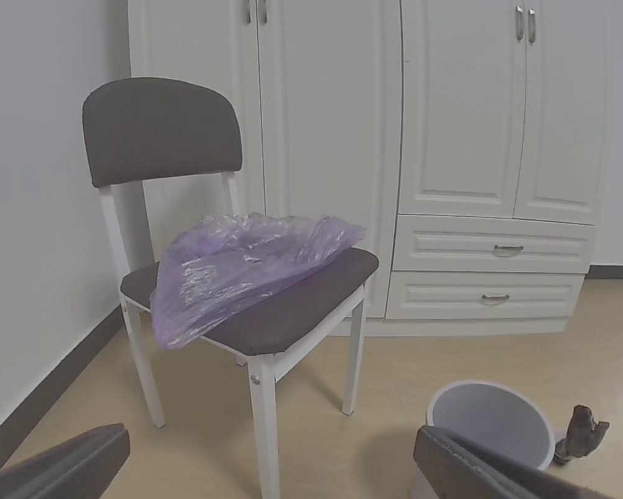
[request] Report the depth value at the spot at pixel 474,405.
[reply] Estimated at 56.3 cm.
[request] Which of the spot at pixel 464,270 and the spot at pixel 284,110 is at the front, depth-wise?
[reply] Going with the spot at pixel 284,110.
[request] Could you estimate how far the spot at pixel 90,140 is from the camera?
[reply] The depth is 45.9 cm.
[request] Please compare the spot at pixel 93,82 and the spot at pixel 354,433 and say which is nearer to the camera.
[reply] The nearer one is the spot at pixel 354,433.
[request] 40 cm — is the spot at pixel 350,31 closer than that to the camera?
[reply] no
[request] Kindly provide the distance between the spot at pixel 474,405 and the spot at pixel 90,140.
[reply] Estimated: 86.8 cm.
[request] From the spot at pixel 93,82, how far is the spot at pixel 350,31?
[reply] About 88.1 cm, straight-line.
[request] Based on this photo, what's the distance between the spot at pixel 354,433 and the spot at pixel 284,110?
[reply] Around 87.7 cm, point to point.
